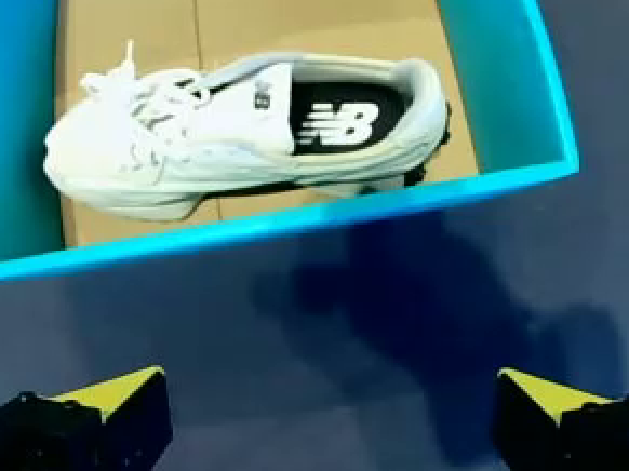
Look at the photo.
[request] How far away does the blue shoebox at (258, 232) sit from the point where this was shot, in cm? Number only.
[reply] 21.6
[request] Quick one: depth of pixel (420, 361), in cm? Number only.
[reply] 35.2
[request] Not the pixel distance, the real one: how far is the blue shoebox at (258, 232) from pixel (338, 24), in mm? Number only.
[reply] 225
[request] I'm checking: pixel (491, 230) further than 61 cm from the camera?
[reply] No
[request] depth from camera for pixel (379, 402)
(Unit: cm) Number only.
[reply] 35.2
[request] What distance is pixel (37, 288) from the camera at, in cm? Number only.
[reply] 35.8
